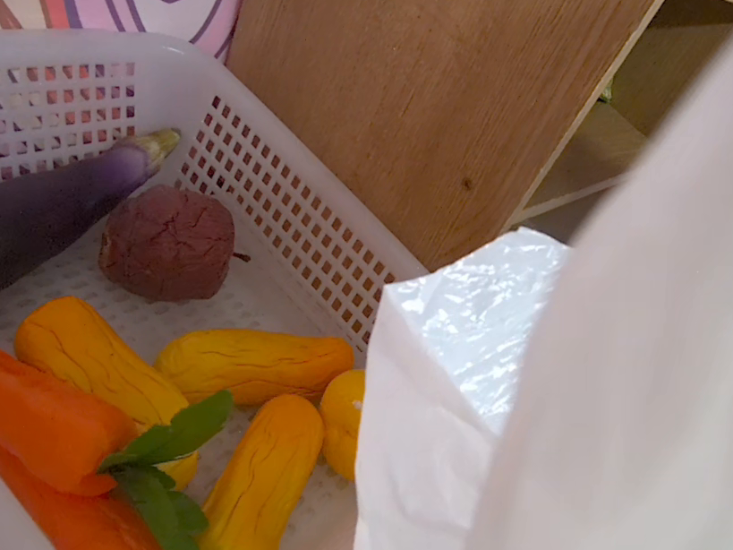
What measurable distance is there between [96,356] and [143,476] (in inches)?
3.20

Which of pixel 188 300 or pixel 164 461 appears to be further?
pixel 188 300

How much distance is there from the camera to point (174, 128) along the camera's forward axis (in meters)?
0.481

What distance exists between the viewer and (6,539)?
0.213 metres

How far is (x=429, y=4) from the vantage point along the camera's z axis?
36.8 centimetres

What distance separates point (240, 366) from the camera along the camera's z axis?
371 millimetres

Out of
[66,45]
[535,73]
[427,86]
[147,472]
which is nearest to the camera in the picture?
[147,472]

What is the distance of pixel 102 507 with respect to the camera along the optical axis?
0.293 meters

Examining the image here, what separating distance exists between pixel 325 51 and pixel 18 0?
17.8 centimetres

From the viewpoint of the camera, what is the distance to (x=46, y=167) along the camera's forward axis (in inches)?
17.17

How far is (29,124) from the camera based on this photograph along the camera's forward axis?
1.372 feet

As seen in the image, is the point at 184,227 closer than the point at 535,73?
No

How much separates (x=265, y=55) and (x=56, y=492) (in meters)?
0.314

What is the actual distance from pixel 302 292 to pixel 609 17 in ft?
0.856

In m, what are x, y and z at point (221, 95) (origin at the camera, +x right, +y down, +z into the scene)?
(-0.099, -0.119, 0.463)

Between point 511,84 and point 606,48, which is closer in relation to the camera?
point 606,48

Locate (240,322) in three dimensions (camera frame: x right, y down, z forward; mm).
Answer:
(-86, 33, 446)

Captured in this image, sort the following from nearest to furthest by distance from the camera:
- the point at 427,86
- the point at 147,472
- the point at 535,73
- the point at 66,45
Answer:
1. the point at 147,472
2. the point at 535,73
3. the point at 427,86
4. the point at 66,45

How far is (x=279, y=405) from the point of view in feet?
1.181

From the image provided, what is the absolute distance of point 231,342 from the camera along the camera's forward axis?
0.375 metres

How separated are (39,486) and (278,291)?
200 millimetres

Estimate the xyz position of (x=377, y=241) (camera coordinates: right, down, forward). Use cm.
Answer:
(1.1, -2.0, 41.1)

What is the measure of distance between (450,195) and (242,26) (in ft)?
0.712
